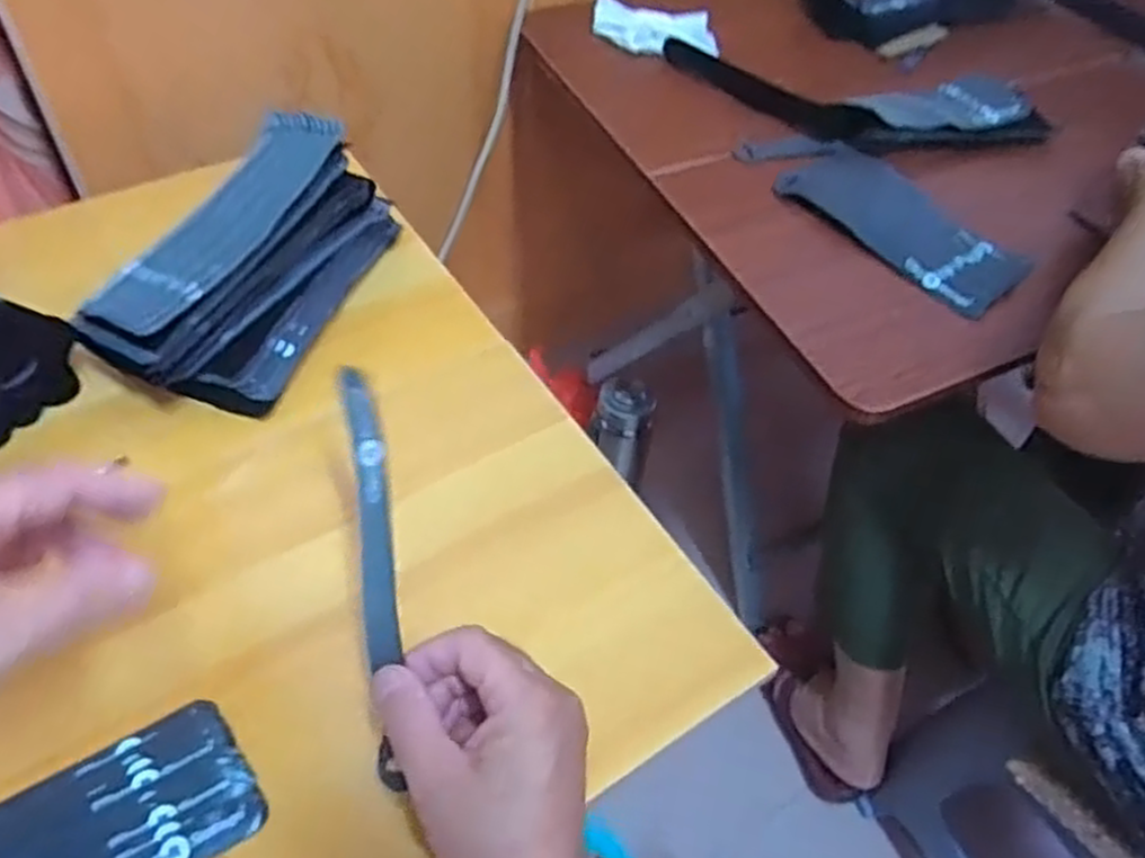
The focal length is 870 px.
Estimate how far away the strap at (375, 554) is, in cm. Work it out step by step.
Edges: (357, 367), (399, 793)
True span ~ 20.4 cm
Span in pixels = sqrt((399 - 357)**2 + (793 - 367)**2) = 428 px
Distance = focal length * true span / span in pixels = 870 * 20.4 / 428 = 41.5 cm
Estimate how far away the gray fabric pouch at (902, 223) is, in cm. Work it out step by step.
Edges: (809, 162), (1009, 293)
True span ~ 18.9 cm
Span in pixels = sqrt((1009 - 809)**2 + (293 - 162)**2) = 239 px
Distance = focal length * true span / span in pixels = 870 * 18.9 / 239 = 68.8 cm
